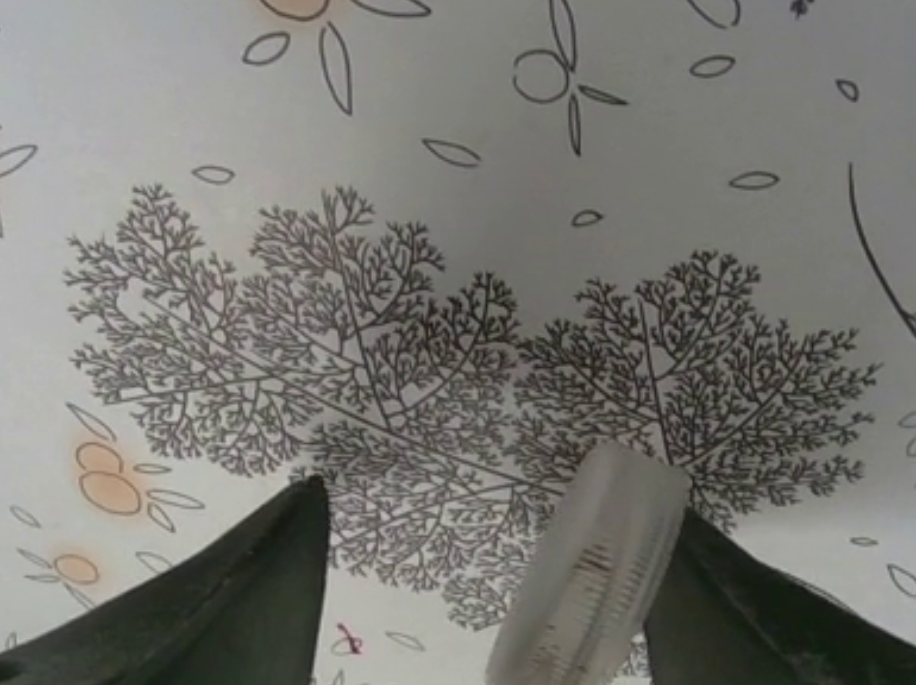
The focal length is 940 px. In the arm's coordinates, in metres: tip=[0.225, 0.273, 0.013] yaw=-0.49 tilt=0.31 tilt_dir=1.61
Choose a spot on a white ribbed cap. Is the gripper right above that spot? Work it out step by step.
White ribbed cap: at (588, 586)
Going straight down, the gripper lands at: (483, 489)
Gap right in the picture ≈ 0.019 m
Gap up in the picture ≈ 0.008 m, after correcting for the viewing angle (in raw pixels, the point is below the landing spot)
Picture right, in the arm's axes = (cos(yaw), sin(yaw)) = (cos(-0.49), sin(-0.49)) = (0.882, -0.471)
Picture up, in the arm's axes = (-sin(yaw), cos(yaw)) = (0.471, 0.882)
Move = gap right × picture right + gap up × picture up = 0.019 × (0.882, -0.471) + 0.008 × (0.471, 0.882) = (0.021, -0.002) m
Target = tip + move = (0.225, 0.273) + (0.021, -0.002) = (0.246, 0.271) m
Distance to move = √(0.021² + (-0.002)²) = 0.021 m
Lined up (within 0.02 m)? 0.021 ≥ 0.02, so no
